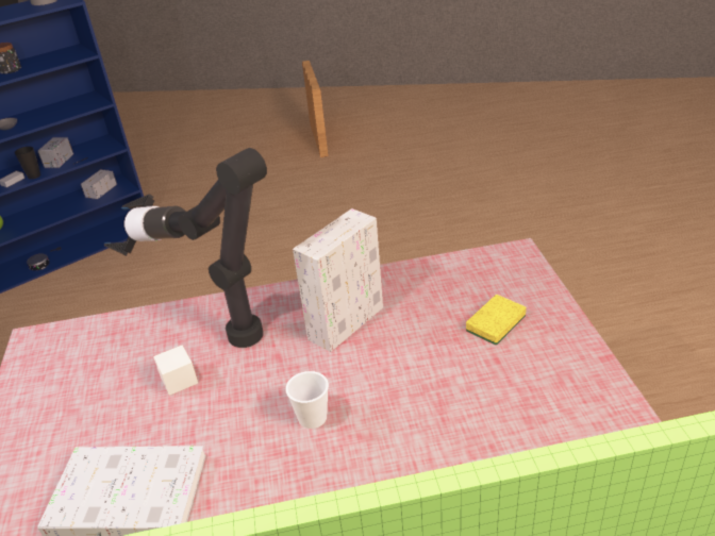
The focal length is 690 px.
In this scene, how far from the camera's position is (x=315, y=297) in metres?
1.253

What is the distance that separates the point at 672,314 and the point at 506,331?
1.406 metres

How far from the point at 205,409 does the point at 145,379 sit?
0.156 meters

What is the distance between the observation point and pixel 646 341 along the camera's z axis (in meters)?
2.342

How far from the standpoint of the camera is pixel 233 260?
1.222m

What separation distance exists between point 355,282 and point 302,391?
9.31 inches

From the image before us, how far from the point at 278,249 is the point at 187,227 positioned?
1667 millimetres

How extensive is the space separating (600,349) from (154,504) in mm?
806

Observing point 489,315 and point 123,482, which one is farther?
point 489,315

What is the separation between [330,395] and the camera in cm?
122.8

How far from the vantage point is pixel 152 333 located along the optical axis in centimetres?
140.5

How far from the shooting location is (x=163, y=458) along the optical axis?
3.657ft

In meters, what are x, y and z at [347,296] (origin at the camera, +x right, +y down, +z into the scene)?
(-0.019, 0.053, 1.296)

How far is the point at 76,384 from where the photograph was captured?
1.303 meters

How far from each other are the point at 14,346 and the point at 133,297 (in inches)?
54.62

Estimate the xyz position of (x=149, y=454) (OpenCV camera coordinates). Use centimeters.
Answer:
(-33.6, 30.1, 112.4)

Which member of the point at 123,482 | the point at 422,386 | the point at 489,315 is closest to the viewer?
the point at 123,482

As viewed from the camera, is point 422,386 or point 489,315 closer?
point 422,386

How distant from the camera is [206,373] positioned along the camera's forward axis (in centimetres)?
129.8

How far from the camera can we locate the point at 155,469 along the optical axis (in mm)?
1099

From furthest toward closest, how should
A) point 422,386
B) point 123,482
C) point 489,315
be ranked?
point 489,315 > point 422,386 > point 123,482

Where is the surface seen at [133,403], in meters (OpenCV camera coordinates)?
(-0.402, 0.244, 1.251)
